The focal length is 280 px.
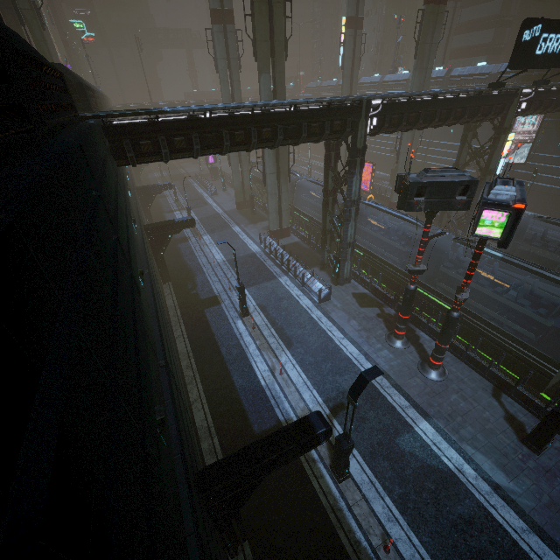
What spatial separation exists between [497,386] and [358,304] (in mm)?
8545

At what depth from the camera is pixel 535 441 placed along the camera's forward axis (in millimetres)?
11070

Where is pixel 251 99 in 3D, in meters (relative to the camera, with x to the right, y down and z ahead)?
(-6.24, -39.63, 61.41)

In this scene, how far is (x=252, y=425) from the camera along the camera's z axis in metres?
12.7

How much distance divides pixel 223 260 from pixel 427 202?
59.2ft

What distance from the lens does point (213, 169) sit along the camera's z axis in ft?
160

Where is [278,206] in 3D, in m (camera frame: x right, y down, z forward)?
(-0.13, -7.06, 26.73)

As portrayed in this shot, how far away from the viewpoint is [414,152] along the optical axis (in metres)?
30.6

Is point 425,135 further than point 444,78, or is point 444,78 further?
point 425,135

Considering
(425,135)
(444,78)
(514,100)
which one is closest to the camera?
(514,100)

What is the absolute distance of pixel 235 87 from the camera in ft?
97.0

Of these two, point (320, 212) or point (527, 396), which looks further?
point (320, 212)

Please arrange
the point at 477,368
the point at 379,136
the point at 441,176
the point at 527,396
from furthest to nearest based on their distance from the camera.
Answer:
the point at 379,136, the point at 477,368, the point at 527,396, the point at 441,176

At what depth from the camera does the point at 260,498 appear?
409 inches

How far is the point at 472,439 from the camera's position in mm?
11750

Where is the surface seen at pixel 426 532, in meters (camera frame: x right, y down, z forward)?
(4.91, 8.46, 9.38)

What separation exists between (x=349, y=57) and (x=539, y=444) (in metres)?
39.6

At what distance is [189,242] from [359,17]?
31618 millimetres

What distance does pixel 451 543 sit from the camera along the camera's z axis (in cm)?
912

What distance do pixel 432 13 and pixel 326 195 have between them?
19.9m

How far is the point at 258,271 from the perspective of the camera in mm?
23672

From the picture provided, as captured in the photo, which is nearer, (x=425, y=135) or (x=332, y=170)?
(x=332, y=170)

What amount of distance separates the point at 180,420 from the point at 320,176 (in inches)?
1903
